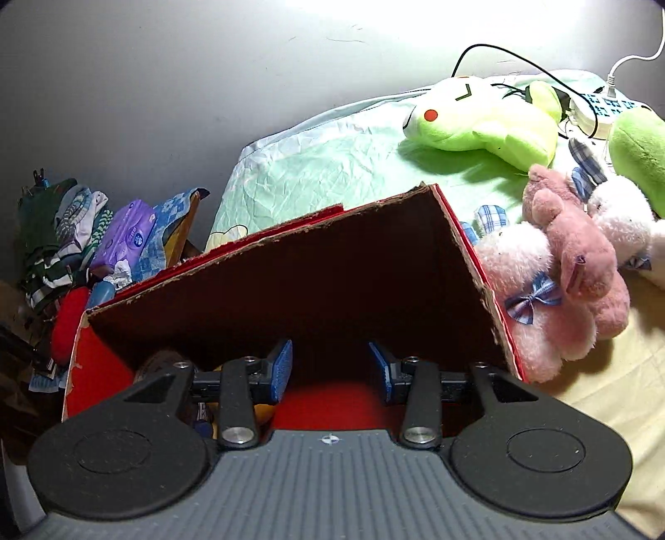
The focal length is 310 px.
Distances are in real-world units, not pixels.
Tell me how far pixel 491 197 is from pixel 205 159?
0.561 metres

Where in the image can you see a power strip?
[599,110]

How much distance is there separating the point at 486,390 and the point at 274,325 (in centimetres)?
18.9

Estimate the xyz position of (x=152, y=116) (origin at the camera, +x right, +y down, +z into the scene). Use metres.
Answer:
(-0.370, -0.312, 0.503)

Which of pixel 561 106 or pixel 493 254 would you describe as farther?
pixel 561 106

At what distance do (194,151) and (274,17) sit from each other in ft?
1.076

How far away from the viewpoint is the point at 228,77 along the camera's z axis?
462 mm

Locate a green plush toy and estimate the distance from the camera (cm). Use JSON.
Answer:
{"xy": [477, 121], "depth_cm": 28.4}

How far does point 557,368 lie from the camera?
16.3 cm

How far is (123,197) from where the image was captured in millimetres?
651

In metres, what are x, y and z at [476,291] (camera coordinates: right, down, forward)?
(0.058, 0.009, 0.115)

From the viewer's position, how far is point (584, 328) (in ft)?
0.505

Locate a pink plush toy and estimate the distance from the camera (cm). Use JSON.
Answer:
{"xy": [573, 249], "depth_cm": 14.3}

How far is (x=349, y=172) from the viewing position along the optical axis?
0.395 meters

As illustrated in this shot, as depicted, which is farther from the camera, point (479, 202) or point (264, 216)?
point (264, 216)

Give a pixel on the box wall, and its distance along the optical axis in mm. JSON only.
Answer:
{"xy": [312, 283], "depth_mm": 202}

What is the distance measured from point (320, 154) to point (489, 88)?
0.261 m

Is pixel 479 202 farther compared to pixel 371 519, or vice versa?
pixel 479 202

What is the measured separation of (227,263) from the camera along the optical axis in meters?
0.179

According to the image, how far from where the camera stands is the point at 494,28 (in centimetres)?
36.5

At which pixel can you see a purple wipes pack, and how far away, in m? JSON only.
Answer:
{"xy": [128, 232], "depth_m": 0.479}

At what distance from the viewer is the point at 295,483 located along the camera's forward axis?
1.67 inches
